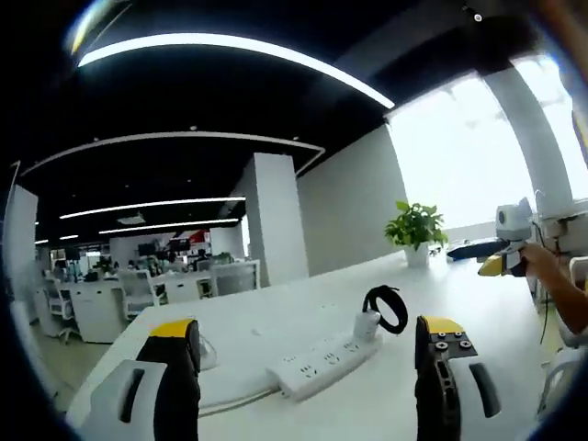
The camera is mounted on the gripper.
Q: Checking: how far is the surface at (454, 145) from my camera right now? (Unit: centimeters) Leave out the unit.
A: 160
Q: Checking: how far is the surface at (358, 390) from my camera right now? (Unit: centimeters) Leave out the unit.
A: 19
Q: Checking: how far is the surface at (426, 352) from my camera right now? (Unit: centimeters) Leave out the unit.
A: 6
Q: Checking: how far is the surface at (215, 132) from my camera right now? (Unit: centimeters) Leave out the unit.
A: 235
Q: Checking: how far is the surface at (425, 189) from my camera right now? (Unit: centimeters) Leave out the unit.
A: 203
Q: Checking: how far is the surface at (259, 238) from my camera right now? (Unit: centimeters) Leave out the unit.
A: 298
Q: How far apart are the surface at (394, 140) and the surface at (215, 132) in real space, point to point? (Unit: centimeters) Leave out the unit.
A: 255
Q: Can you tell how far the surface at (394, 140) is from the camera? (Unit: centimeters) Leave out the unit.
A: 227
